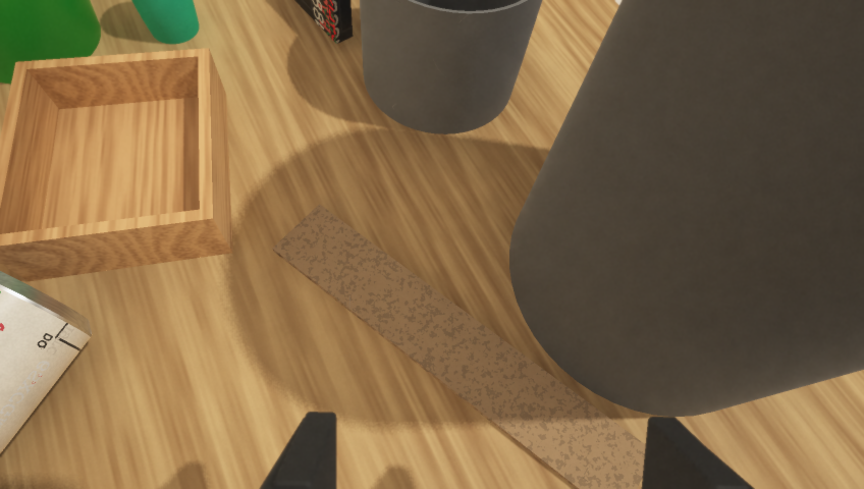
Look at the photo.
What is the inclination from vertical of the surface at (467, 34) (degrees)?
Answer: 0°
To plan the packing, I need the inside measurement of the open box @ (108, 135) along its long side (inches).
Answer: 3.4 inches
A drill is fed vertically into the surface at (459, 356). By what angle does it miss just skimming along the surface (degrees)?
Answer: 90°
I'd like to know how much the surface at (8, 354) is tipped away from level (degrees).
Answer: 56°
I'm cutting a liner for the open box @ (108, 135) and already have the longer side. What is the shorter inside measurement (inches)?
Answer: 2.9 inches
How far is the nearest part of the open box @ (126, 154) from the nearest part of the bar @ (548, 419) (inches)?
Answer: 0.7 inches
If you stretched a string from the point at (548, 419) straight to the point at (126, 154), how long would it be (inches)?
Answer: 9.0 inches
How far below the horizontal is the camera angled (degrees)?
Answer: 62°
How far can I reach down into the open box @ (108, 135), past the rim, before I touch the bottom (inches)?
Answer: 1.0 inches
